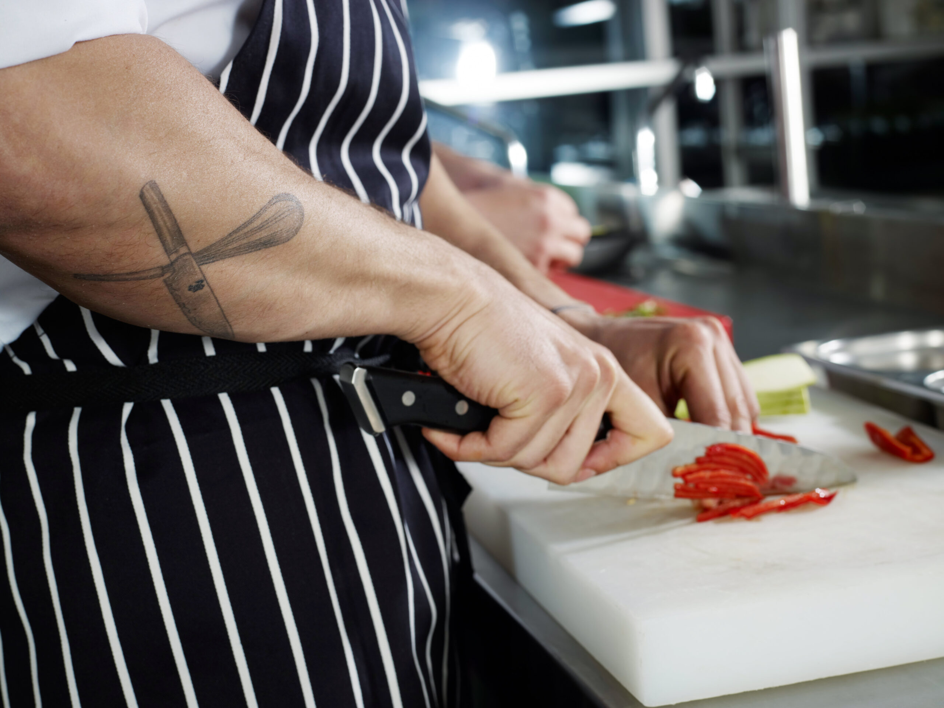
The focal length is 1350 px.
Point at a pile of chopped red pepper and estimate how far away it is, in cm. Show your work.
Position in the image: (738, 484)
Edges: (672, 473), (831, 499)
Apparent span = √((831 - 672)² + (499 - 473)²) = 161 px
True span ≈ 7.6 cm
Depth = focal length · true span / apparent span = 1350 · 7.6 / 161 = 63.7 cm
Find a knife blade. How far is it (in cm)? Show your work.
Position in the image: (695, 445)
Edges: (553, 484), (850, 467)
Apparent span = √((850 - 553)² + (484 - 467)²) = 297 px
True span ≈ 14.3 cm
Depth = focal length · true span / apparent span = 1350 · 14.3 / 297 = 65.0 cm
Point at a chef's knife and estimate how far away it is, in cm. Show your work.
Position in the image: (413, 401)
Edges: (342, 388), (604, 435)
Apparent span = √((604 - 342)² + (435 - 388)²) = 266 px
True span ≈ 11.3 cm
Depth = focal length · true span / apparent span = 1350 · 11.3 / 266 = 57.3 cm
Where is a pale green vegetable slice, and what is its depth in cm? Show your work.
Position in the image: (775, 384)
Edges: (675, 409), (815, 377)
Apparent span = √((815 - 675)² + (409 - 377)²) = 144 px
True span ≈ 8.3 cm
Depth = focal length · true span / apparent span = 1350 · 8.3 / 144 = 77.8 cm
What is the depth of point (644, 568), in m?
0.594
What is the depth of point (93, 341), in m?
0.550
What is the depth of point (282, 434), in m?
0.563
